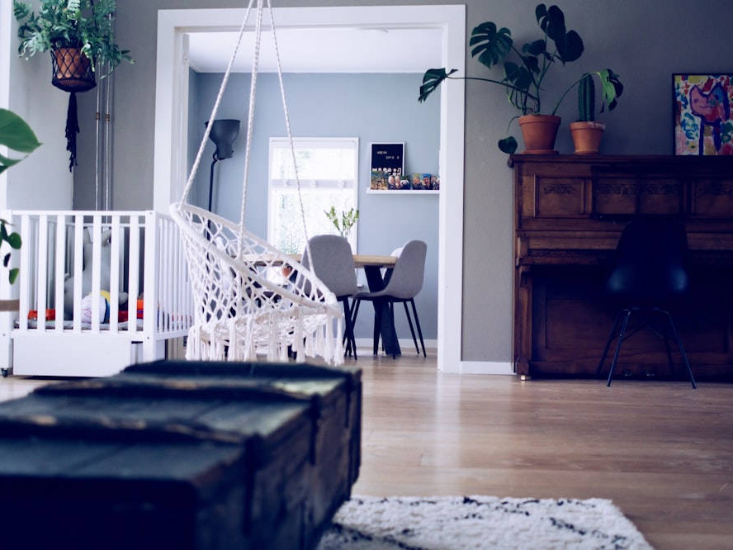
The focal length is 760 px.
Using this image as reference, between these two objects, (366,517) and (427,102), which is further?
(427,102)

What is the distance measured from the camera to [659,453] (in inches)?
83.3

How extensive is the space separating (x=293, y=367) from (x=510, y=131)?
3541mm

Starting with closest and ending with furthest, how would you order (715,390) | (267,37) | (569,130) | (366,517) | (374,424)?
1. (366,517)
2. (374,424)
3. (715,390)
4. (569,130)
5. (267,37)

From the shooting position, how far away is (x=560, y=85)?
4466mm

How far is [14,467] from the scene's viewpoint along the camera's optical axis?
2.12ft

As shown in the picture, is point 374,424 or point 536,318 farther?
point 536,318

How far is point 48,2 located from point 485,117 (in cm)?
251

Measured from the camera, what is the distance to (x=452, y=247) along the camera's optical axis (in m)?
4.46

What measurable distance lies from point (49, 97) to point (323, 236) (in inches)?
73.0

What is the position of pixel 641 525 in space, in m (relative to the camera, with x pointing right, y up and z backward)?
(0.52, -0.47, -1.42)

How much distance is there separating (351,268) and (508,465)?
3285 mm

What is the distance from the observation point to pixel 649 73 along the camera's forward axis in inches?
176

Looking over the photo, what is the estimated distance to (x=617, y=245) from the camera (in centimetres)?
392

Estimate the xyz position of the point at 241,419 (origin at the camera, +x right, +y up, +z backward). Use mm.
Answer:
(-133, -154, -807)

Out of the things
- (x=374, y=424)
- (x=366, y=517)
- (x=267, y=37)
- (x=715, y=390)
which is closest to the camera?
(x=366, y=517)

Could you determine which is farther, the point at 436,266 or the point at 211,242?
the point at 436,266

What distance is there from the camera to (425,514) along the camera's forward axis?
1.42 meters

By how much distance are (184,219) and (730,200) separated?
3.07 meters

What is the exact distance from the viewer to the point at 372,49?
659cm

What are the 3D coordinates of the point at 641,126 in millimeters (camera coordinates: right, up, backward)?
(1622, 873, -4467)

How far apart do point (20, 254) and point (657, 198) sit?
3501 millimetres

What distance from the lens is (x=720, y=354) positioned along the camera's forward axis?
167 inches
